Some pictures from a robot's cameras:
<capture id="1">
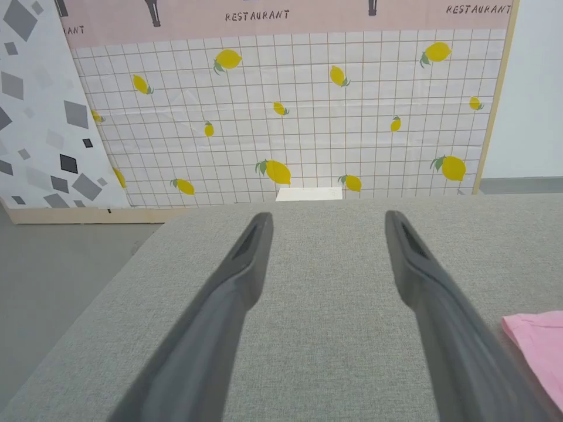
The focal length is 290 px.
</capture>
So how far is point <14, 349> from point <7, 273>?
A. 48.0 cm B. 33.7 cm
B
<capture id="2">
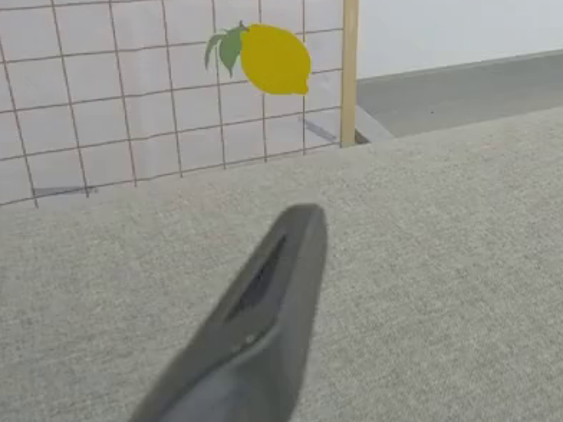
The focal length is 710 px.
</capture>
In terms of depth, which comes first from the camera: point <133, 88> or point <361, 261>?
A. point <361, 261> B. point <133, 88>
A
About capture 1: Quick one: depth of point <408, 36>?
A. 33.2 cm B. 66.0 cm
B
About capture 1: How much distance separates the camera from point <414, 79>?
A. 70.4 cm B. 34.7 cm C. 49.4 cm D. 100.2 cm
A
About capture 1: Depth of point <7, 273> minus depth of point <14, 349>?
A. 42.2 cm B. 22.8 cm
B
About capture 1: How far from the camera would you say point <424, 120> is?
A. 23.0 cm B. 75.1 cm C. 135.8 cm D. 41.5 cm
B
